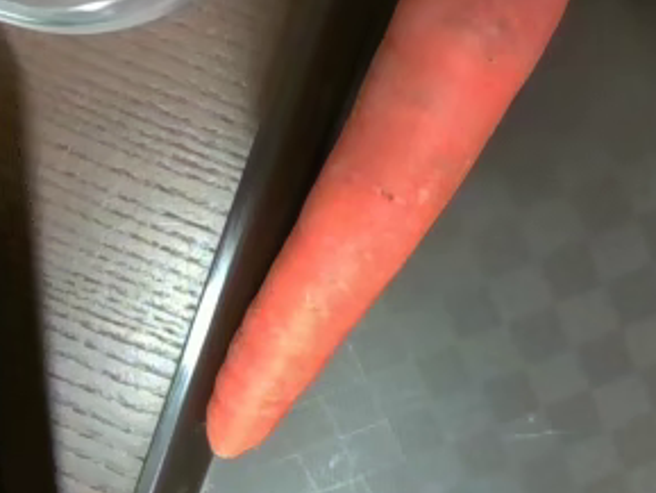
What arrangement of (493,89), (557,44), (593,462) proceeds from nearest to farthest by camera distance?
(493,89)
(557,44)
(593,462)

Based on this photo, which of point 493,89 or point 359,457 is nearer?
point 493,89

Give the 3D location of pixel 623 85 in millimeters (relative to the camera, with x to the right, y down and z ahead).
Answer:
(67, -37, 164)

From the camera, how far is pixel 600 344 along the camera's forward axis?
0.595 feet

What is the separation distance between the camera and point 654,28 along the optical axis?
6.29 inches

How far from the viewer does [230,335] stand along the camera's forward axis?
18.7 cm

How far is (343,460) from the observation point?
0.197m

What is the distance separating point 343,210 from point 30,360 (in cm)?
10.0

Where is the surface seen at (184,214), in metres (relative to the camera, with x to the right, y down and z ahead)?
(-0.035, -0.008, 0.181)

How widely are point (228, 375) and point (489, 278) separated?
67 mm

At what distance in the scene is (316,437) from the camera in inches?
7.72

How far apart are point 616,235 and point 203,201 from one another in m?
0.099

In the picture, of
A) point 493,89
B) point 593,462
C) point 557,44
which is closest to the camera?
point 493,89

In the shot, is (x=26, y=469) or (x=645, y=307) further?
(x=26, y=469)

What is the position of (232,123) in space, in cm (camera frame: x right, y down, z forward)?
(-2.3, -2.9, 17.4)

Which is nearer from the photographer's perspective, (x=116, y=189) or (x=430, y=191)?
(x=430, y=191)

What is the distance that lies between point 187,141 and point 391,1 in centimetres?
5.8

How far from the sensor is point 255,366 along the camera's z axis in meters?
0.168

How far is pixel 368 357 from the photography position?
0.188 metres

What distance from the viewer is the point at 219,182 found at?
178 mm

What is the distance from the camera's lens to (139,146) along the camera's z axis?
0.177 metres

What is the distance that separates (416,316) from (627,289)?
0.051 m

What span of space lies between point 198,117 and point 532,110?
0.078 metres
